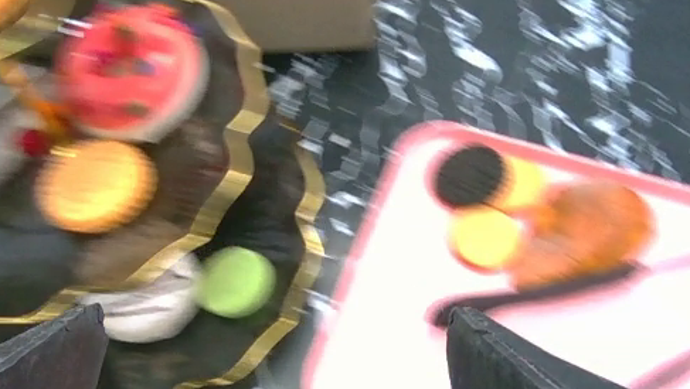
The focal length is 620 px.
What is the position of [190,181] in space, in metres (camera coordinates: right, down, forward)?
(-0.068, -0.005, 0.269)

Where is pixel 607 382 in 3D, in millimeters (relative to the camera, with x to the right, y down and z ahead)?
(40, 29, 94)

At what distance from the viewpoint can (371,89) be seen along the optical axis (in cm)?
46.0

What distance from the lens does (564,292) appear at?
364mm

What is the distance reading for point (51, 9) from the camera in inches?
7.36

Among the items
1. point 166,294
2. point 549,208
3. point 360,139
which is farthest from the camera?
point 360,139

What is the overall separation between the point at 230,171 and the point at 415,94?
0.736 ft

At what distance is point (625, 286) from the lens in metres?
0.375

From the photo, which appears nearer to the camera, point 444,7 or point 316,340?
point 316,340

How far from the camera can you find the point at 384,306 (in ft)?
1.225

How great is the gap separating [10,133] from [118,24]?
72 mm

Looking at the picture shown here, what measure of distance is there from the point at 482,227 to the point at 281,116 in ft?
0.539

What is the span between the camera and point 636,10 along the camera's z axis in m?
0.486

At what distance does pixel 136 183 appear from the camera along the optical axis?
270 millimetres

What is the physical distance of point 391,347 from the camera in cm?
36.0

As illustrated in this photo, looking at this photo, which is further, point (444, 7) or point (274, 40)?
point (444, 7)

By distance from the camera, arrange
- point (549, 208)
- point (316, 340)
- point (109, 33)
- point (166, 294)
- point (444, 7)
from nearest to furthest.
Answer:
point (109, 33) → point (166, 294) → point (316, 340) → point (549, 208) → point (444, 7)

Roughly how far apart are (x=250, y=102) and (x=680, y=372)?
11.04 inches

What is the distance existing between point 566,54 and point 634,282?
180mm

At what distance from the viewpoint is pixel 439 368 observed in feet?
1.157

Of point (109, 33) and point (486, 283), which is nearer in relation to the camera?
point (109, 33)

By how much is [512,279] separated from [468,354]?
0.862 ft

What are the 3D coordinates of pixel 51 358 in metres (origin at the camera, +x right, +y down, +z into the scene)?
(-0.055, 0.031, 0.110)
